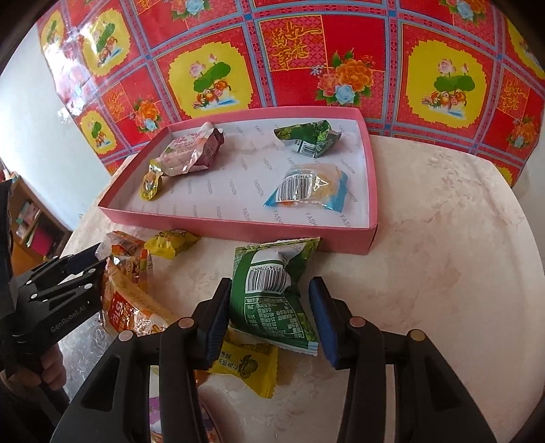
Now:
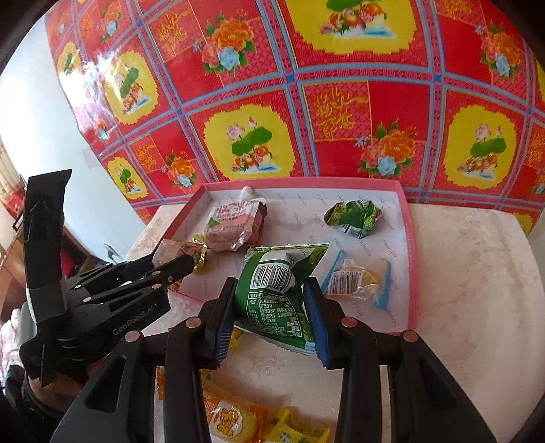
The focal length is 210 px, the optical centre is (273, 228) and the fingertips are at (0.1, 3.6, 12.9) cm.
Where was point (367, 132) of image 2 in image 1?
[322, 61]
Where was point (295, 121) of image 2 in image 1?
[252, 54]
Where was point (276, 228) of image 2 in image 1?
[231, 154]
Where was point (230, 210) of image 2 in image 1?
[187, 139]
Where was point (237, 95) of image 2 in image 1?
[200, 35]
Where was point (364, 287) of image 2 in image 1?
[315, 190]
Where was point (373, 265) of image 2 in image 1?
[324, 169]
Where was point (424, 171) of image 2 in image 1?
[386, 102]
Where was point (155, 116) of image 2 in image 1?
[126, 64]
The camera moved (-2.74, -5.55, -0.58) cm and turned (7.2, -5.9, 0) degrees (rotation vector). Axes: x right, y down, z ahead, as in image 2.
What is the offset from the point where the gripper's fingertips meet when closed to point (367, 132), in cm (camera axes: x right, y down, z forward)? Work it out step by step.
Match in image 1: (322, 61)
Lens distortion: too large to triangulate
Estimated depth ≈ 18.3 cm
Right of the camera ≈ 9.7 cm
Down from the camera ≈ -9.8 cm
From the fingertips = (right, down, depth) - fingertips = (9.7, -9.8, 18.3) - (0.1, 3.6, 12.9) = (9.6, -13.4, 5.4) cm
Between the fingers? no
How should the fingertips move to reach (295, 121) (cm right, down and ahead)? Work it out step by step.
Match in image 1: (252, 54)
Lens distortion: too large to triangulate
Estimated depth ≈ 19.9 cm
Right of the camera ≈ 2.4 cm
Down from the camera ≈ -11.3 cm
From the fingertips = (right, down, depth) - fingertips = (2.4, -11.3, 19.9) - (0.1, 3.6, 12.9) = (2.3, -14.9, 7.0) cm
Between the fingers? no
